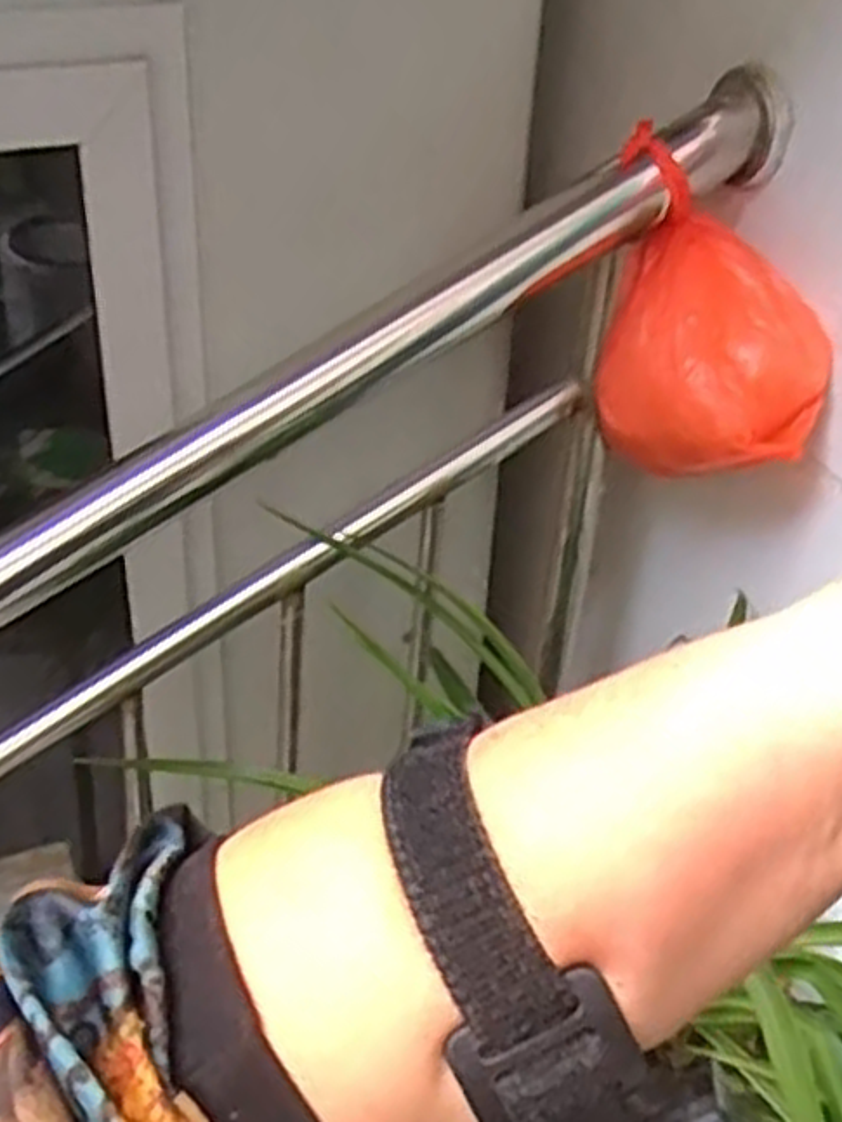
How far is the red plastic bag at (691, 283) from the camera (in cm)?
85.5
